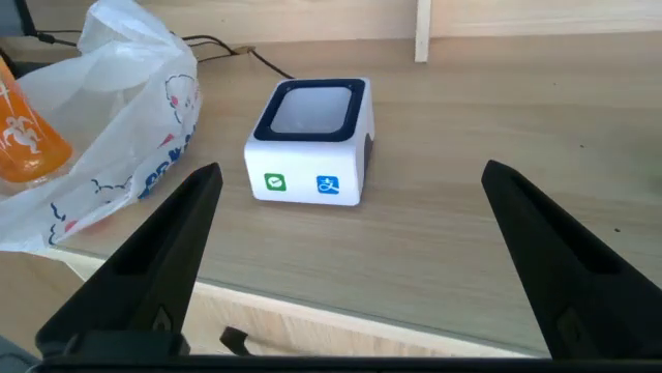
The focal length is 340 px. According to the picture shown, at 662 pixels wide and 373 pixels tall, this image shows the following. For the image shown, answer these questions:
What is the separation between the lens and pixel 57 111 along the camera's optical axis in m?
0.372

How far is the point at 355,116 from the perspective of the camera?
0.211 meters

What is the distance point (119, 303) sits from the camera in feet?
0.221

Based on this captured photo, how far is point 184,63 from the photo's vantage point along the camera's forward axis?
0.357 m

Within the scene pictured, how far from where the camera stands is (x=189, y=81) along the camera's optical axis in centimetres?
35.8

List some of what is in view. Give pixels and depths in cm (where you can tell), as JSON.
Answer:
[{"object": "bag", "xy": [114, 136], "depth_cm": 28.7}, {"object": "scanner", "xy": [310, 155]}]

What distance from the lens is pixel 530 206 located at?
3.85 inches

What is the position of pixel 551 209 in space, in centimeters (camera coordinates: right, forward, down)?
(6.3, 9.5, 0.7)

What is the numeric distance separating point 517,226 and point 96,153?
30.5cm

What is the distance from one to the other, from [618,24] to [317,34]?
41.4 cm

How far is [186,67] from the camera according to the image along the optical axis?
358 millimetres

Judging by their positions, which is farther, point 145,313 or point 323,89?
point 323,89

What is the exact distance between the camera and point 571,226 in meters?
0.089

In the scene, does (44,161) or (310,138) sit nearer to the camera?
(310,138)

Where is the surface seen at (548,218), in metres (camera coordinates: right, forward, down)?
(0.061, 0.094, 0.009)

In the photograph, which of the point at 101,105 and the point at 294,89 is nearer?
the point at 294,89

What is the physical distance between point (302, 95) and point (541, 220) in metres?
0.189
